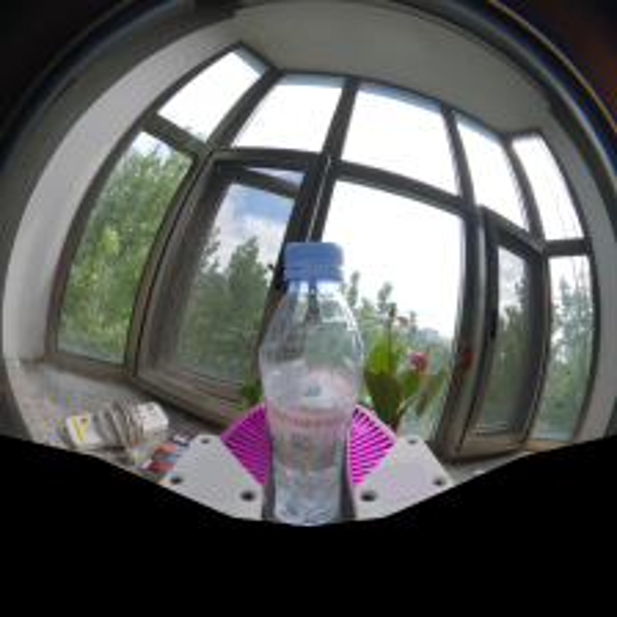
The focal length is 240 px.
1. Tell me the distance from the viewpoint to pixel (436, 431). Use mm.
780 millimetres
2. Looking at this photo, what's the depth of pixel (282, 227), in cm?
90.4 centimetres
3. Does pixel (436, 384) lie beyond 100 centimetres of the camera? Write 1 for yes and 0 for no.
0
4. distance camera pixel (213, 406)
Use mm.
729 millimetres
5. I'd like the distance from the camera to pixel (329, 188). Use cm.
92.9 centimetres
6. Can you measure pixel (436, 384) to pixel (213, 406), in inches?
27.3 inches
